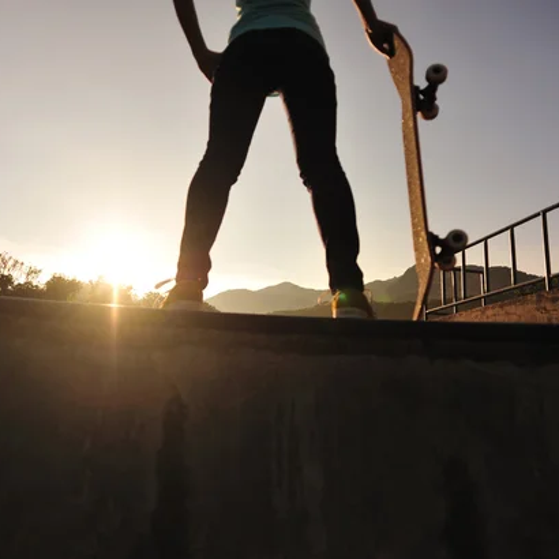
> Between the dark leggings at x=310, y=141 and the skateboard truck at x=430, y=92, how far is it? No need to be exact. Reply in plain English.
Estimated: 0.5 m.
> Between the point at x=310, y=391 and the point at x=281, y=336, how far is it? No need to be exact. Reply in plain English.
Estimated: 0.1 m.
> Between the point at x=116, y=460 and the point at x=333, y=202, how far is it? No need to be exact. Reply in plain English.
Estimated: 0.9 m.
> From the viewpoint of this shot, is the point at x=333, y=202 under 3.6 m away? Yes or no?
yes
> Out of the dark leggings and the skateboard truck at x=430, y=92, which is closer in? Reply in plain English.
The dark leggings is the nearer one.
